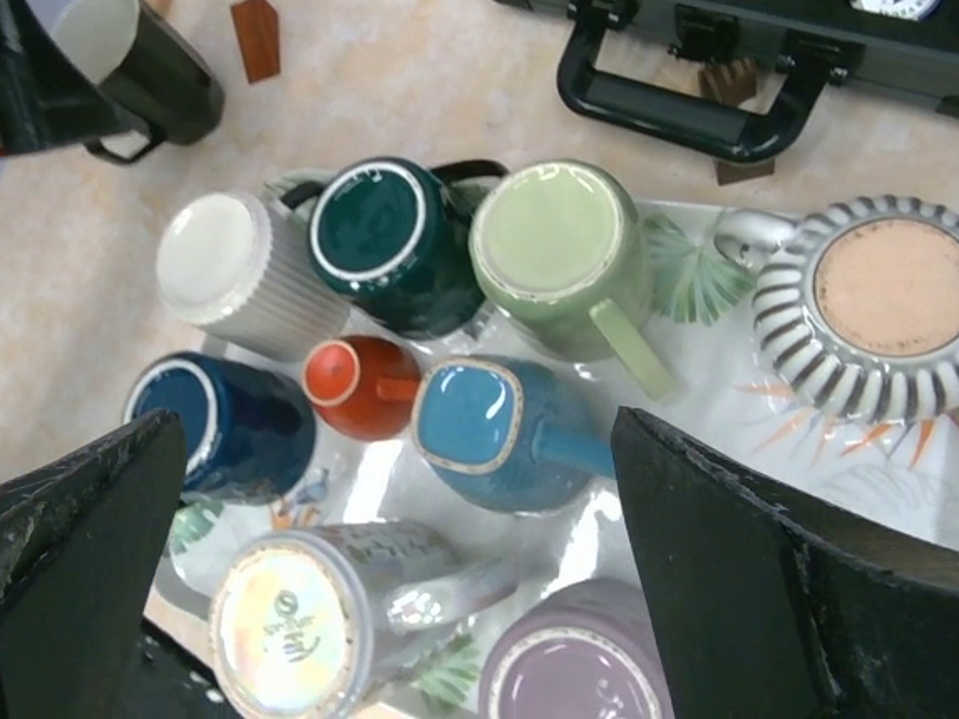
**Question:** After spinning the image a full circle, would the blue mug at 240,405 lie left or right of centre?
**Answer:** Left.

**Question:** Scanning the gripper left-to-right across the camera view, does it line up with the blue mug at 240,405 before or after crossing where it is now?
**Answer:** Before.

